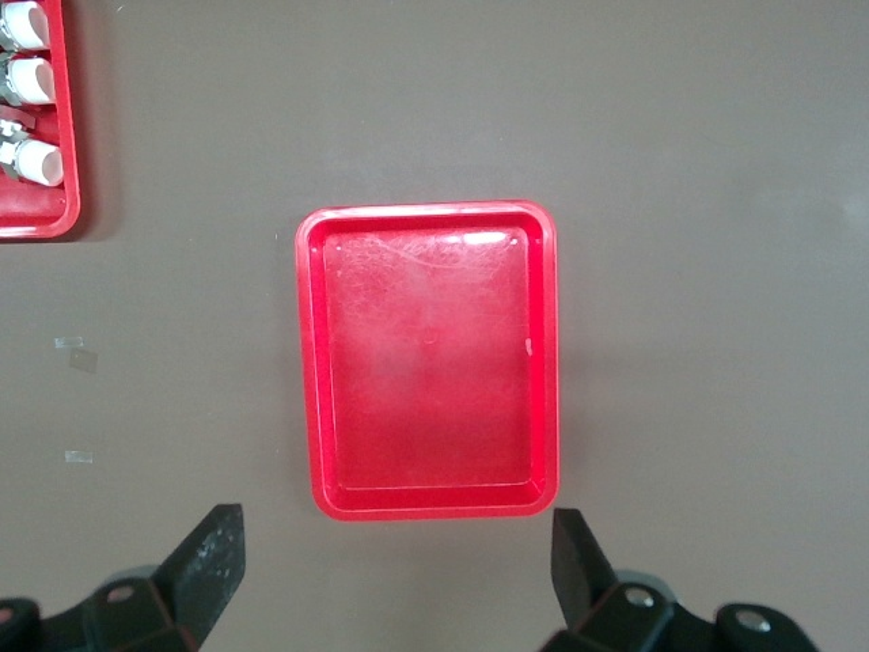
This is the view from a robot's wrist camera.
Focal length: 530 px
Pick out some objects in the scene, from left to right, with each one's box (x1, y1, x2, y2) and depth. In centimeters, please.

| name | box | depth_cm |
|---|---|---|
| red plastic tray | [0, 0, 80, 239] | 55.9 |
| clear tape piece | [54, 337, 84, 349] | 58.1 |
| clear tape piece | [65, 451, 94, 465] | 59.5 |
| clear tape piece | [69, 348, 98, 374] | 58.3 |
| red plastic tray | [296, 201, 558, 520] | 57.1 |

